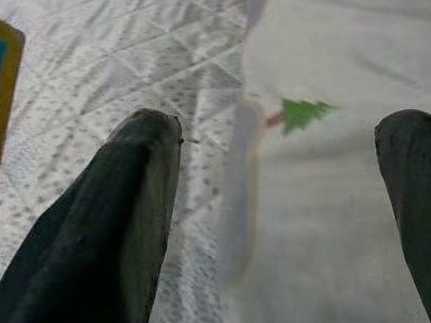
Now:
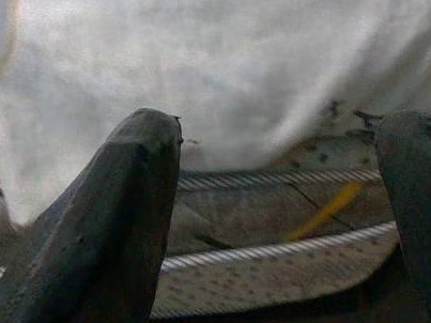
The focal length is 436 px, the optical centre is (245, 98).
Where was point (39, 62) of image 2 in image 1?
[278, 273]
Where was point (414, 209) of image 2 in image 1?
on the gripper
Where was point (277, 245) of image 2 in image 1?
out of view
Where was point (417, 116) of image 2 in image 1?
on the gripper
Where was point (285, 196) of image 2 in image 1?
out of view
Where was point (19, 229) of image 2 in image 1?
out of view
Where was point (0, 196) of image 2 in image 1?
out of view
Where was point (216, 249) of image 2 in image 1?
out of view
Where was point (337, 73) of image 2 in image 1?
out of view
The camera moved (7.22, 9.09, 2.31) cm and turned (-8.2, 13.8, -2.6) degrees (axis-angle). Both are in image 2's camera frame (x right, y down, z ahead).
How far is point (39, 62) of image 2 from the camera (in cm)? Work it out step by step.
Same point in image 1: (278, 273)
Lens distortion: small
With the camera's turn undone = (278, 273) rotated by (8.2, -13.8, 2.6) degrees = (167, 204)
Parallax in y = 204 - 62 = 142 px
Pixels from centre = 204 - 98 = 106 px
Depth = (focal length * move down - pixels from centre * move ahead) / parallax = (436 * 9.09 - 106 * 2.31) / 142 = (3963.24 - 244.86) / 142 = 3718.38 / 142 = 26.2 cm
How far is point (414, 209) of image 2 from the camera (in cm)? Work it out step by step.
Same point in image 1: it moves with the camera, so can't triangulate
Depth ≈ 8.5 cm
